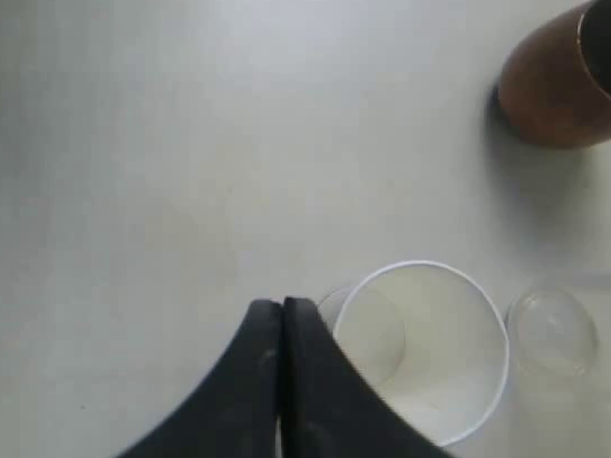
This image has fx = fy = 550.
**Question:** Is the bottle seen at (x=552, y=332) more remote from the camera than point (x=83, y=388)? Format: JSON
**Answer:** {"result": true}

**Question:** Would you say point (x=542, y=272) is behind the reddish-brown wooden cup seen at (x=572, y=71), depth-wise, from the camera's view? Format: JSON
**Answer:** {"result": true}

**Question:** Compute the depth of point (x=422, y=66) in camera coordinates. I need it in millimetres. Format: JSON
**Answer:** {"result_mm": 343}

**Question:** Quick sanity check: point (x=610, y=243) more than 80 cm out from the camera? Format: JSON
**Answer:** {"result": false}

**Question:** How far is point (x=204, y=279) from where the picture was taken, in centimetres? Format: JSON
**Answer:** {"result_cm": 29.6}

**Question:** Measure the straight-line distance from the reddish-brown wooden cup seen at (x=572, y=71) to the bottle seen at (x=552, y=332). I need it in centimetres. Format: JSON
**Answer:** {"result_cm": 15.1}

